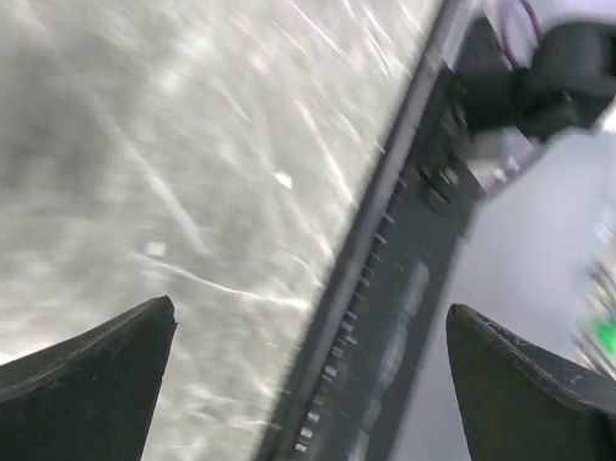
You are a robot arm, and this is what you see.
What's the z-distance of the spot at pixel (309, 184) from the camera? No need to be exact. about 37 cm
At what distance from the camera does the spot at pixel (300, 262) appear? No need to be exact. about 36 cm
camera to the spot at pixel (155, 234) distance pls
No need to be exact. about 29 cm
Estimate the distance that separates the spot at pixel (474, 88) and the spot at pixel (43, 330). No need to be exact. about 41 cm
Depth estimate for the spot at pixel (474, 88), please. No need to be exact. about 46 cm
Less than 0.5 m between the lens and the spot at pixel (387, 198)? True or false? true
